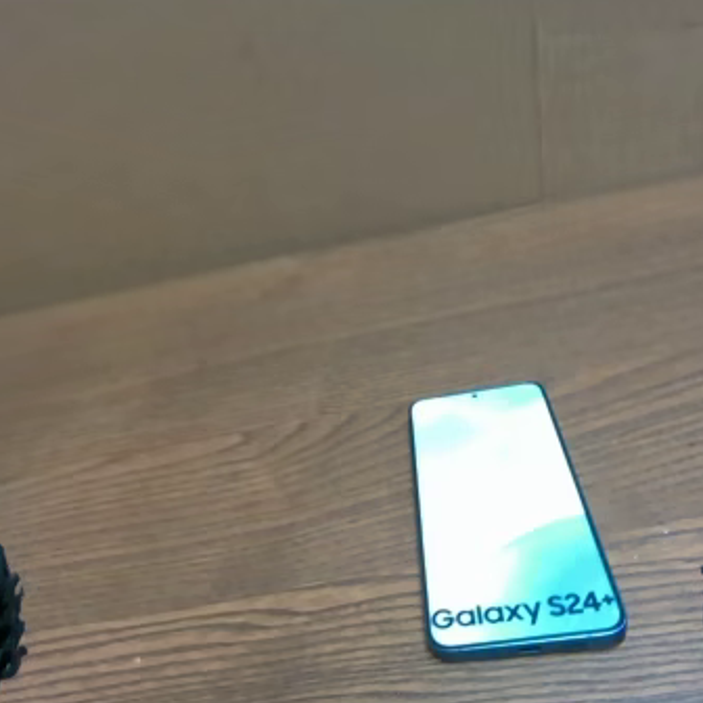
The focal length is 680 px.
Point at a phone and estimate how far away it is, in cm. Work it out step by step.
Pixel: (519, 582)
Opposite edges: (420, 528), (589, 512)
Size in the image = sqrt((589 - 420)**2 + (528 - 512)**2) = 170 px
Real size ~ 7.4 cm
Depth = focal length * real size / size in the image = 680 * 7.4 / 170 = 29.6 cm
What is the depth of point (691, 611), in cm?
25.6
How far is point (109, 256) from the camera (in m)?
0.652
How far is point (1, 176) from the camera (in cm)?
61.7
